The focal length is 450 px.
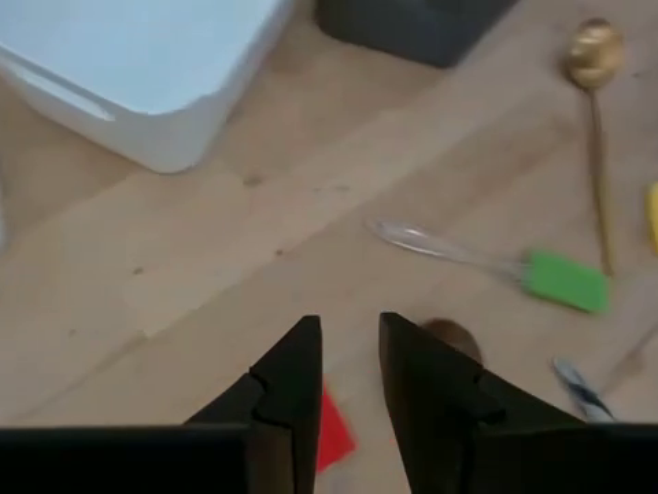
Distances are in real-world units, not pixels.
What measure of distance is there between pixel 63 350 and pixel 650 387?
14.59 inches

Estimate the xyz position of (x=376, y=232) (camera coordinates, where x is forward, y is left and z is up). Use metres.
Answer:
(0.293, -0.030, 0.009)

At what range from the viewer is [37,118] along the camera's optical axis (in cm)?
26.3

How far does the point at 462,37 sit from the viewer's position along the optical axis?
1.032ft

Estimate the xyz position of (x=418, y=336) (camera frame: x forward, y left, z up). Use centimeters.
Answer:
(9.0, -1.8, -1.8)

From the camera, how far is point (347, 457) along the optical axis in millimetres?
250

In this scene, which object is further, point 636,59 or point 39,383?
point 636,59

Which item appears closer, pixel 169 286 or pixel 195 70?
pixel 169 286

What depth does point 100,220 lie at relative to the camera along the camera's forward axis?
255mm

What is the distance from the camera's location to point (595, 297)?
1.024 ft

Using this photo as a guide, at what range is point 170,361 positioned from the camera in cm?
24.3

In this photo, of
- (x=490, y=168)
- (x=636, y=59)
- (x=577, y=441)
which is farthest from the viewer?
(x=636, y=59)

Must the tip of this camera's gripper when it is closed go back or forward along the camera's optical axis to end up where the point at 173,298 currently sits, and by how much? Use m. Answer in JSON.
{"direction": "forward", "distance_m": 0.143}

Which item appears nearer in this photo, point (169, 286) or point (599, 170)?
point (169, 286)

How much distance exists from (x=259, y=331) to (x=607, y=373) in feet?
0.77

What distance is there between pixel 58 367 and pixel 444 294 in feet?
0.76

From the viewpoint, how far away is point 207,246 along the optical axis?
0.871ft

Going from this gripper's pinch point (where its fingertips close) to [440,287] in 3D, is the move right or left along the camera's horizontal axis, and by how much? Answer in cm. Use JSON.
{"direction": "right", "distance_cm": 6.8}

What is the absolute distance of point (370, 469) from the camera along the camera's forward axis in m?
0.25

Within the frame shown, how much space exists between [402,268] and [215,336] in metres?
0.12

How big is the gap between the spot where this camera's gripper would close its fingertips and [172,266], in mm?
177

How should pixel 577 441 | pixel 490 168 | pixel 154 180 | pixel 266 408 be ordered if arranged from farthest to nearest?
pixel 490 168 → pixel 154 180 → pixel 266 408 → pixel 577 441

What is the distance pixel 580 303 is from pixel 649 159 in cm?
14.9

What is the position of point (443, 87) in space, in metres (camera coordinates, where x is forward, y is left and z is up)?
(0.339, -0.086, 0.120)

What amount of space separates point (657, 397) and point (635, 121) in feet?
0.71

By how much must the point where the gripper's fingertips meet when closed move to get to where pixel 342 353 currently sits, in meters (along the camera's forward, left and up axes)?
(0.156, -0.003, -0.043)

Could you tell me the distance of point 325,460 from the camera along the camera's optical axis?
0.24 meters
